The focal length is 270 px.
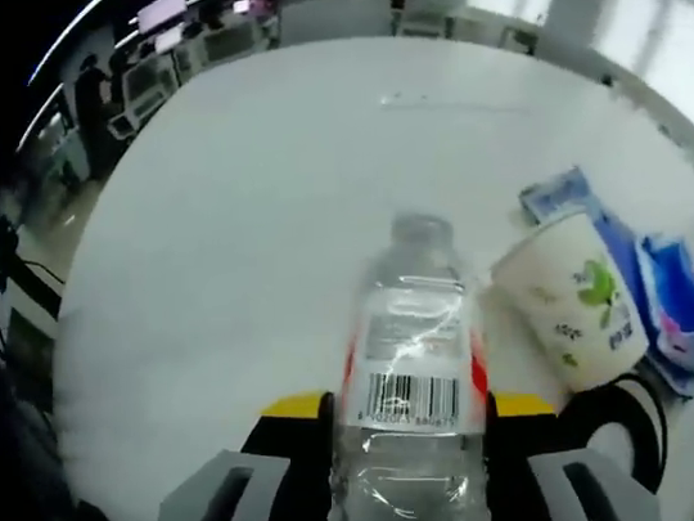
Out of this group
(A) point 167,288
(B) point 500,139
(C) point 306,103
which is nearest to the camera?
(A) point 167,288

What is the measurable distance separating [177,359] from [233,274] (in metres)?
0.069

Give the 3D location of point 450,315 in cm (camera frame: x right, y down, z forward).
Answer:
(3.8, 2.0, 9.5)

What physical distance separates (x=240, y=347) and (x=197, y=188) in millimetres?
176

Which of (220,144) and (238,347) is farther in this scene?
(220,144)

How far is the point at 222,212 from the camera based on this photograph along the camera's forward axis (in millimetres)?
210

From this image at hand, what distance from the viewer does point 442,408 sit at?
0.074m

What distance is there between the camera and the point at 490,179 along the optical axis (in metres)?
0.208

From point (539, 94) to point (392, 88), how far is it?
1.038 ft

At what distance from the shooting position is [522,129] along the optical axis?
0.268 m

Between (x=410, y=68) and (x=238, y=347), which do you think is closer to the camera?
(x=238, y=347)

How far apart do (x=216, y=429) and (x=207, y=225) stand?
15.2 cm

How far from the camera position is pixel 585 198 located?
0.174 meters

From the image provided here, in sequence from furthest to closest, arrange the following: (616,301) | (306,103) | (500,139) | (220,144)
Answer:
(306,103)
(220,144)
(500,139)
(616,301)

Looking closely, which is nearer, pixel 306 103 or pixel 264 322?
pixel 264 322

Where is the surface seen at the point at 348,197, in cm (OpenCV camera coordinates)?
(0.1, -4.8, 20.4)

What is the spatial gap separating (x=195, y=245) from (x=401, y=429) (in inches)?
7.66

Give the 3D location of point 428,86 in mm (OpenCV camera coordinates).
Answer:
(109, -267, 341)

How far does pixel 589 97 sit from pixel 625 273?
2.423 feet

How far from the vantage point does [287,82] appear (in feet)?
1.266

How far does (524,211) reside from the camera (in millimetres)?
184

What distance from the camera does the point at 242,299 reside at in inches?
6.42

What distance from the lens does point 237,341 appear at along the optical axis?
14.8 cm
